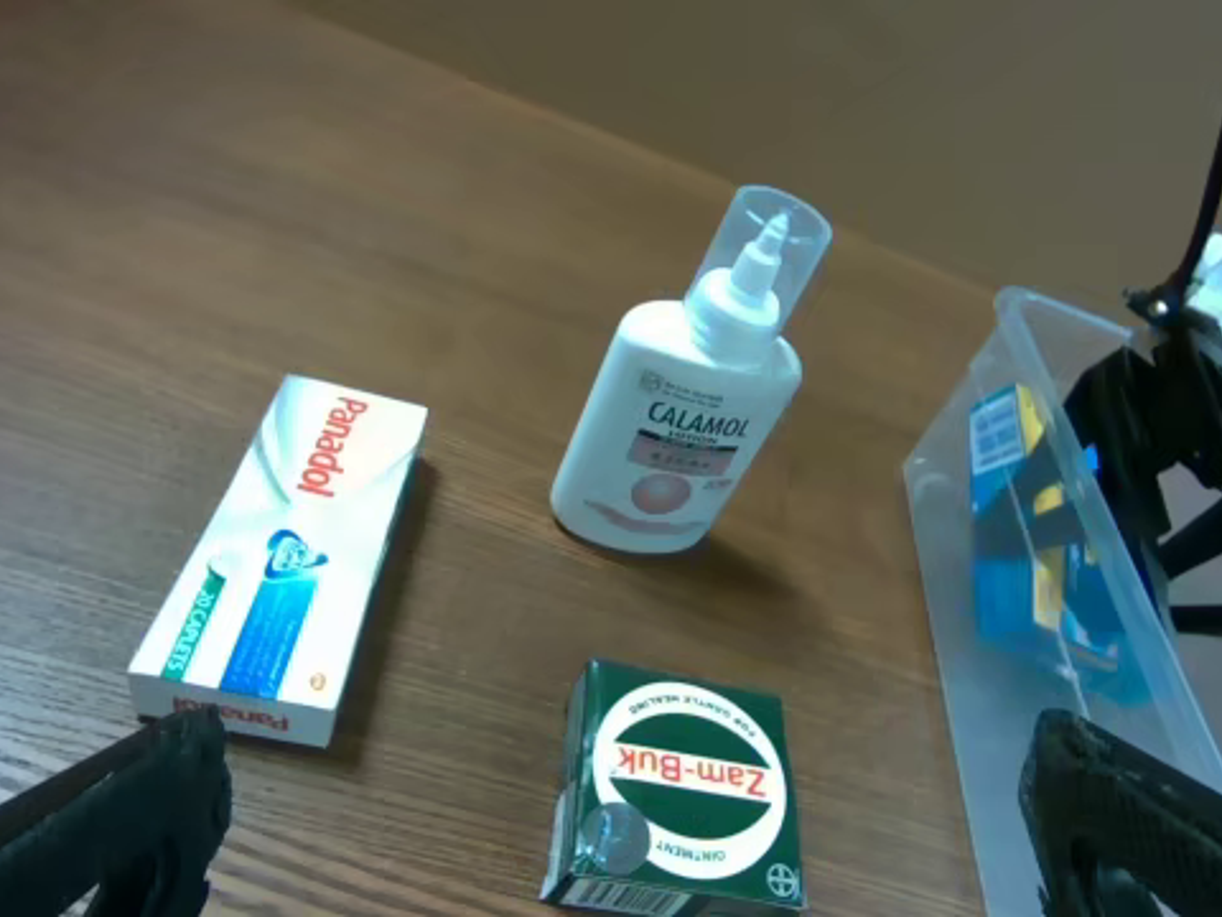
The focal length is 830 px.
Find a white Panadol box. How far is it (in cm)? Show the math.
Pixel: (248, 650)
Endpoints: (203, 537), (371, 587)
Apparent size = sqrt((371 - 203)**2 + (587 - 537)**2) = 175 px
Real size ~ 4.9 cm
Depth = focal length * real size / apparent size = 830 * 4.9 / 175 = 23.2 cm
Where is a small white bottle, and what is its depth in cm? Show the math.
Pixel: (698, 378)
Endpoints: (616, 331), (780, 413)
Apparent size = sqrt((780 - 616)**2 + (413 - 331)**2) = 183 px
Real size ~ 6.0 cm
Depth = focal length * real size / apparent size = 830 * 6.0 / 183 = 27.2 cm
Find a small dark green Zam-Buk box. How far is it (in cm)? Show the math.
Pixel: (675, 818)
Endpoints: (563, 780), (794, 815)
Apparent size = sqrt((794 - 563)**2 + (815 - 780)**2) = 234 px
Real size ~ 6.5 cm
Depth = focal length * real size / apparent size = 830 * 6.5 / 234 = 23.1 cm
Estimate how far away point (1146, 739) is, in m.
0.211
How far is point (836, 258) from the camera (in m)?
0.555
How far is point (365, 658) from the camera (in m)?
0.249
